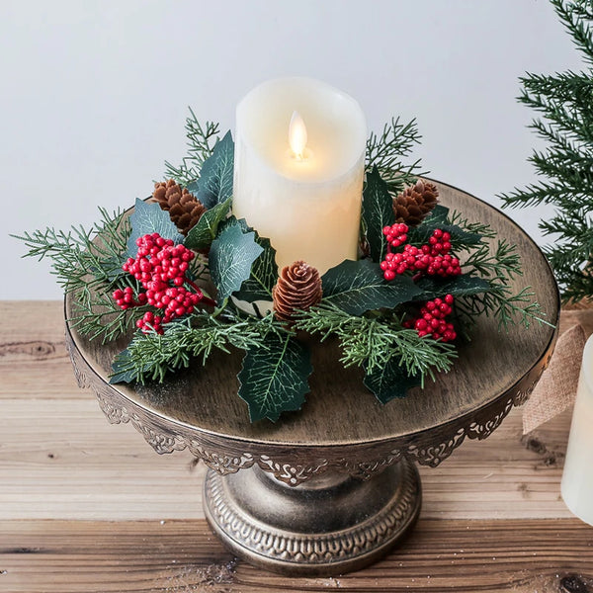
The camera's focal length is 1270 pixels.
The distance from the metal cake stand at pixel (334, 437) to the white candle at pixel (300, 170) is 0.158 metres.
The depth of pixel (333, 282) is 0.753 metres.
Relative to the camera, the cedar sprig at pixel (191, 345) sits at a depth of 0.730 metres.
